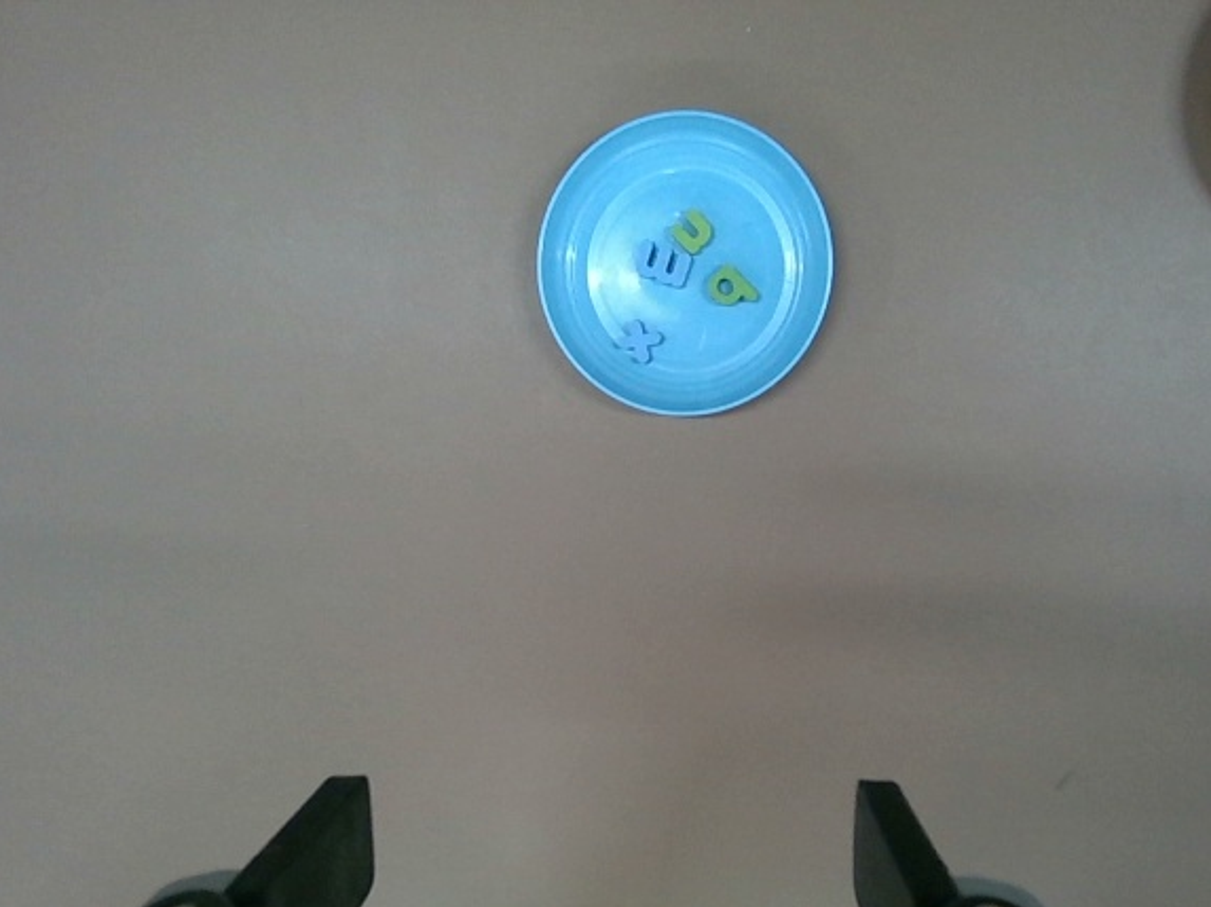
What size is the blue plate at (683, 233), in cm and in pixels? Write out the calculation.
Physical size: about 20.0 cm
Opposite edges: (579, 158), (790, 368)
Size in the image = sqrt((790 - 579)^2 + (368 - 158)^2) = 298 px
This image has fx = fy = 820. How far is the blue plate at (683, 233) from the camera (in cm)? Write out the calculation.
Distance from the camera = focal length * physical size / size in the image = 820 * 20.0 / 298 = 55.0 cm
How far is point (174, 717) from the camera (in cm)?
65.2
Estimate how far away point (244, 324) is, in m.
0.59
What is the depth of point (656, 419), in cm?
59.7
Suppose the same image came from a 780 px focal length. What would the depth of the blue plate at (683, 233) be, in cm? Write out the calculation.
Distance from the camera = focal length * physical size / size in the image = 780 * 20.0 / 298 = 52.3 cm
